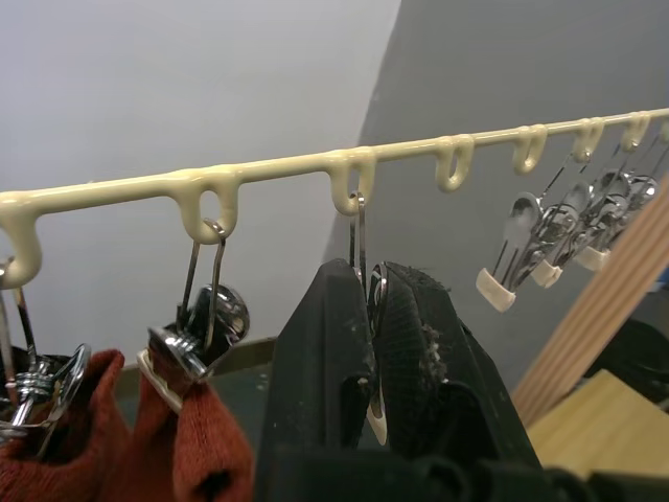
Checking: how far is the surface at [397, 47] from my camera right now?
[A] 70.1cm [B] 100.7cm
A
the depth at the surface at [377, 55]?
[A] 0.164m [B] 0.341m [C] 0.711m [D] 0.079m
C
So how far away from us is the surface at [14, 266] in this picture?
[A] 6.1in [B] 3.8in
B
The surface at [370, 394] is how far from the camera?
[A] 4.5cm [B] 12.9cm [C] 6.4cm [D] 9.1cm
C
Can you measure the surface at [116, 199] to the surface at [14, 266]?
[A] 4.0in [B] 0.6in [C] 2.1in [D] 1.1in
D
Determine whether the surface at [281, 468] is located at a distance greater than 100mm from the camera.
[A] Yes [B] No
B
